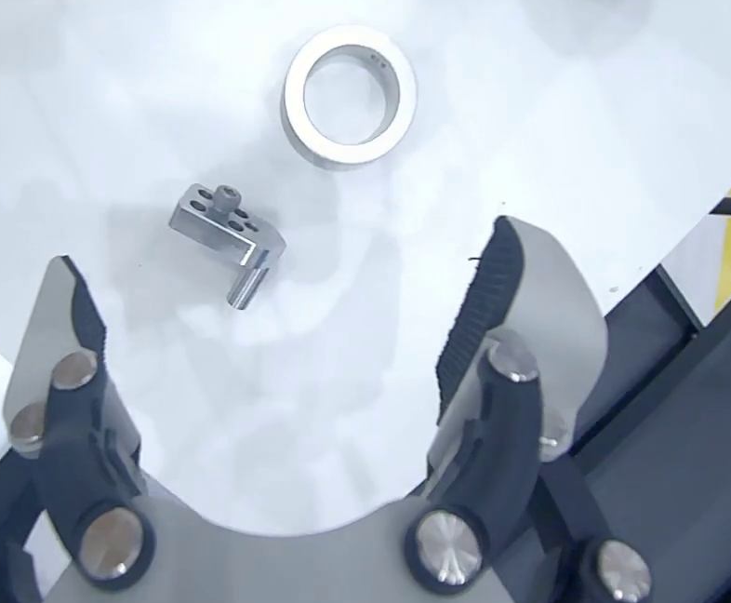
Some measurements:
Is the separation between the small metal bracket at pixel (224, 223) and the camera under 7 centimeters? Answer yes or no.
No.
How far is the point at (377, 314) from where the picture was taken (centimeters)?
Approx. 19.7 centimeters.
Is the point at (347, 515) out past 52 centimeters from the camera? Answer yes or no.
No.
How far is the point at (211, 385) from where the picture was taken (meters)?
Approx. 0.189 meters.
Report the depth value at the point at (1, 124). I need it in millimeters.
Approx. 140 millimeters.
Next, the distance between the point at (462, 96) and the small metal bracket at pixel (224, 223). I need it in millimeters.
Approx. 108 millimeters.
